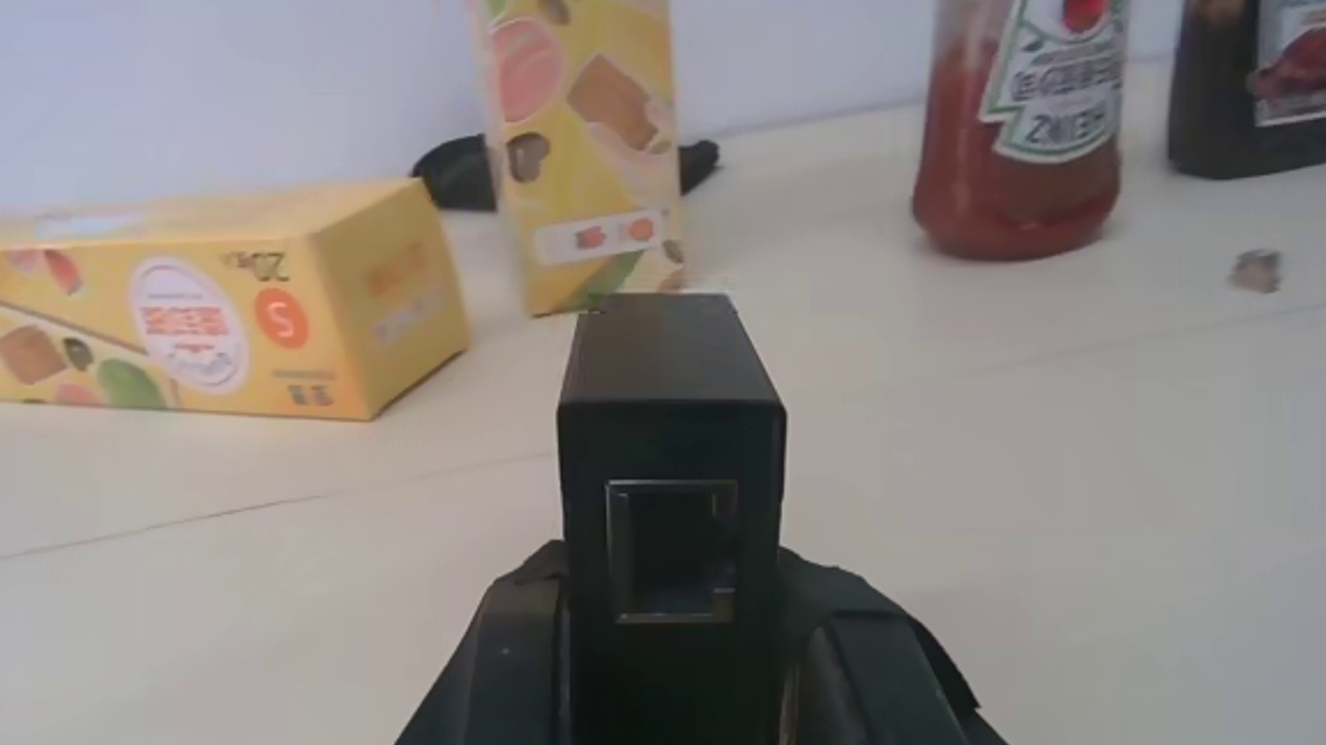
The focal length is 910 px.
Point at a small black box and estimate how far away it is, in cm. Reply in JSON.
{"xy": [672, 427], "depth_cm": 7.6}
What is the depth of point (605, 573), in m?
0.080
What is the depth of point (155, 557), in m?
0.231
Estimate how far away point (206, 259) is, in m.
0.267
